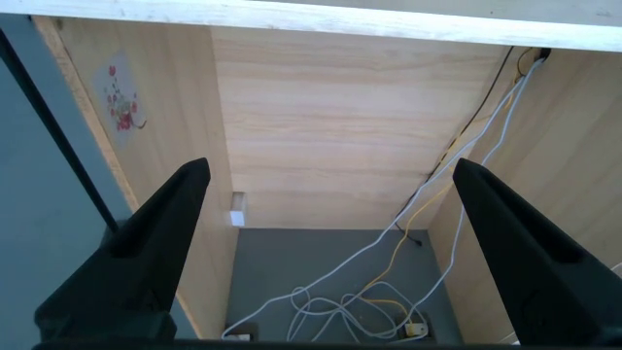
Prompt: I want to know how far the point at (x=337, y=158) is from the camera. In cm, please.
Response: 98.2 centimetres

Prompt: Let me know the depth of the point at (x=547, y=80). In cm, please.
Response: 71.9 centimetres

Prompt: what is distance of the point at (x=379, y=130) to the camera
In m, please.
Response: 0.911 metres

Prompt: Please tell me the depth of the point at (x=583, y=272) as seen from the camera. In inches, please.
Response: 3.2 inches

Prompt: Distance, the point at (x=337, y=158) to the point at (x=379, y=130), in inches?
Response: 6.0 inches

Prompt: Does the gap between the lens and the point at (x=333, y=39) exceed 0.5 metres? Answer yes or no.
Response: yes

